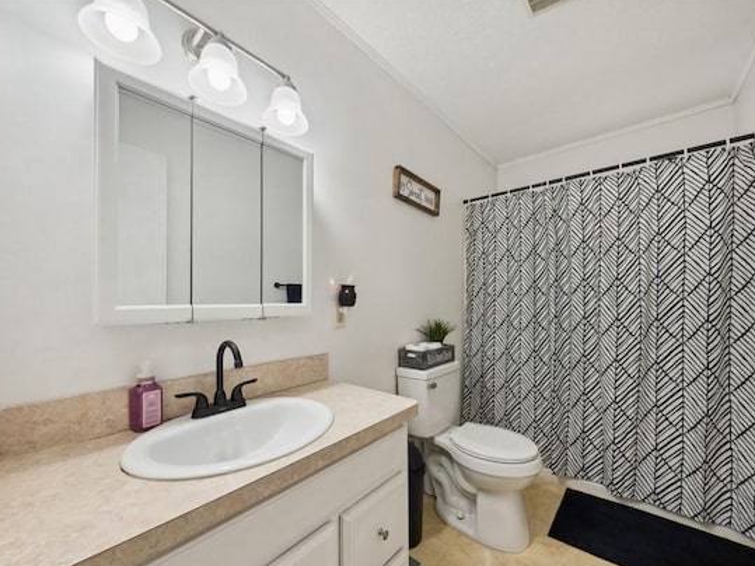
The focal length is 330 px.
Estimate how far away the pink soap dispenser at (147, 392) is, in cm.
86.2
